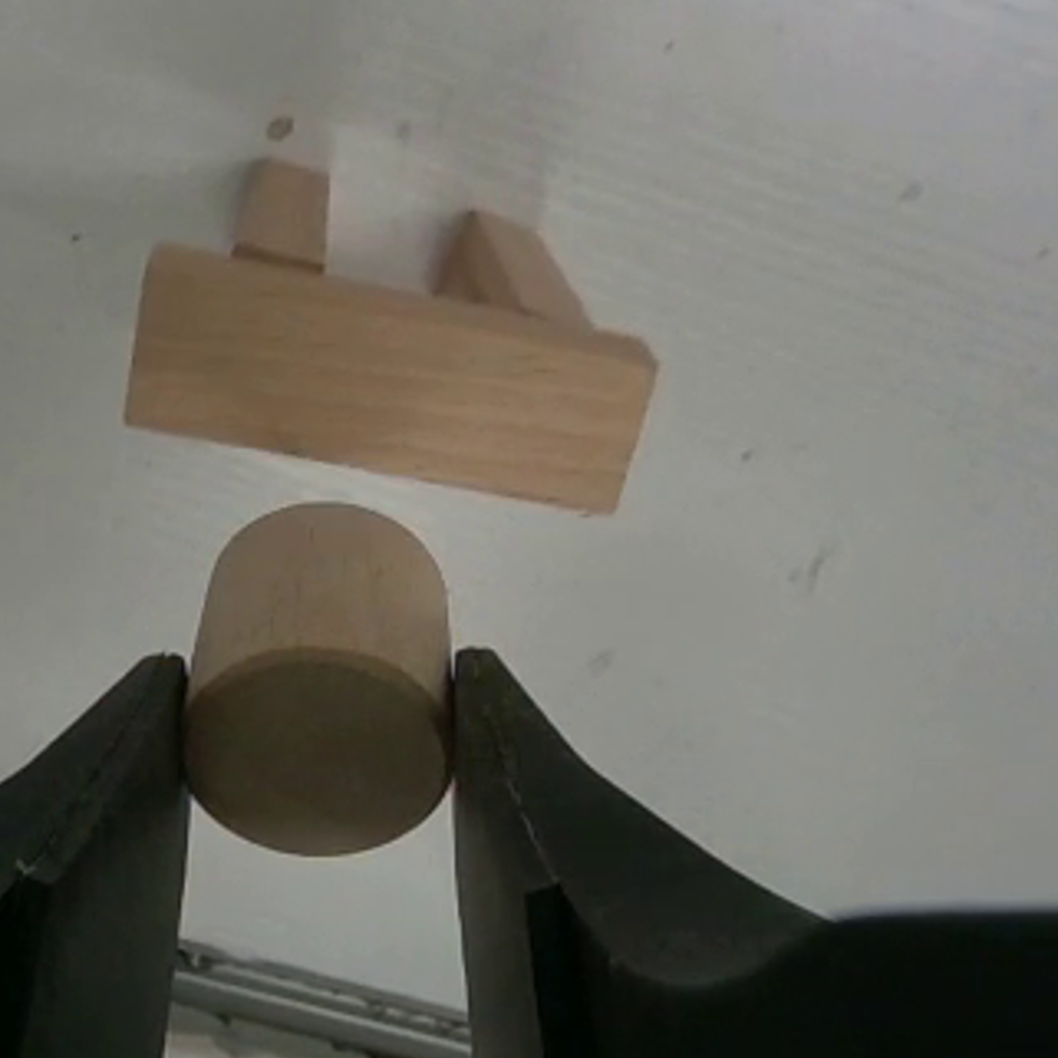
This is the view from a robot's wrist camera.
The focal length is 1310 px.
Before I go further, how long is the plank at (255, 354)?
Roughly 75 mm at its longest.

How wide should I open the fingers to get around the plank at (255, 354)?
Maybe 26 mm.

Say the depth of the plank at (255, 354).
The plank at (255, 354) sits about 186 mm away.

Range to the pale wood cylinder?
The depth is 135 mm.

